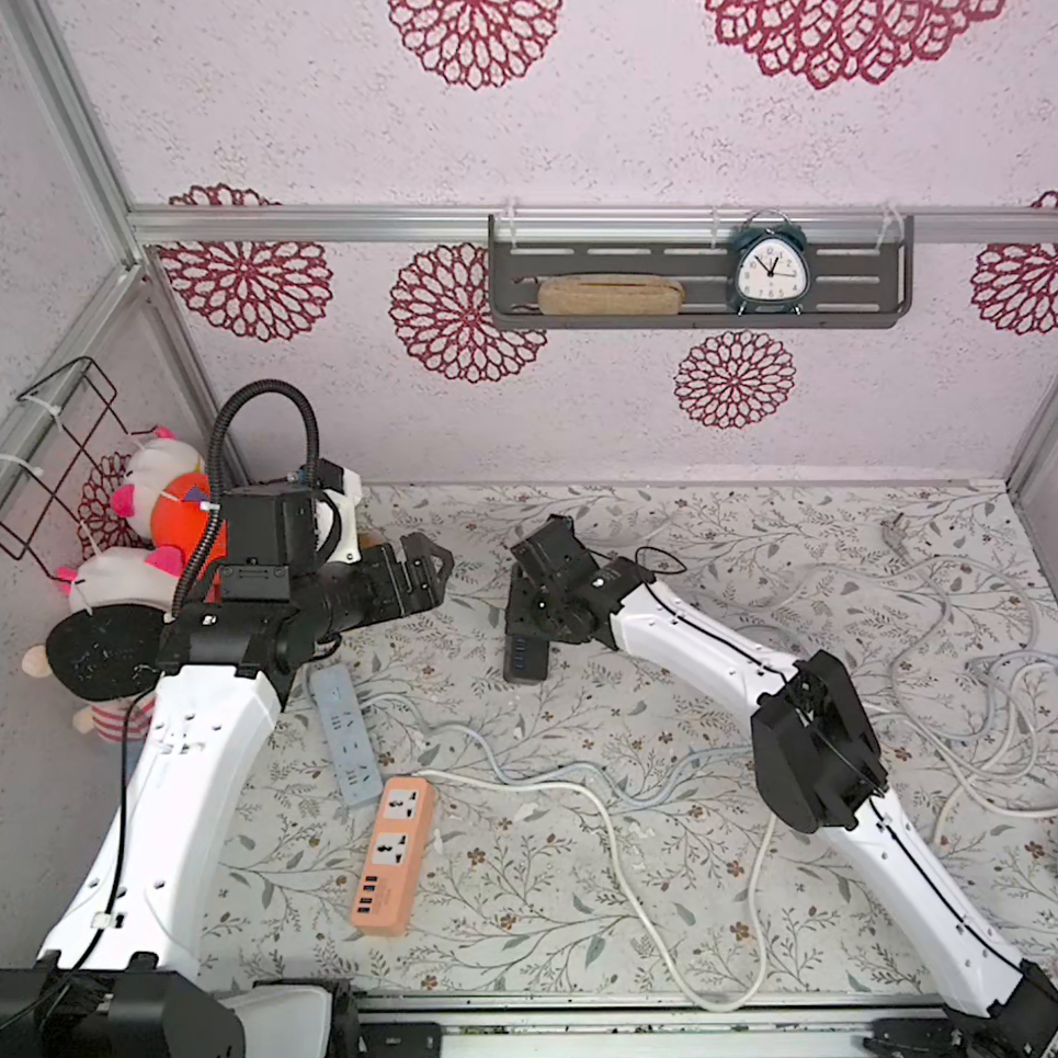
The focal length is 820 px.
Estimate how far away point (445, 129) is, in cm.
88.3
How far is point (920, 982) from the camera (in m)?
0.806
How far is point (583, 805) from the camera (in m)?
0.918
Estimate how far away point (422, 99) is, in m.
0.858
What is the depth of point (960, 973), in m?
0.656
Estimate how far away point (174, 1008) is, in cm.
38.8
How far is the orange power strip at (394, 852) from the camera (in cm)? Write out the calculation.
Real size ≈ 15.8 cm
Edges: (377, 929), (412, 775)
Size in pixels = √((412 - 377)² + (929 - 775)²) = 158 px
Distance = focal length · real size / size in pixels = 820 · 15.8 / 158 = 82.0 cm
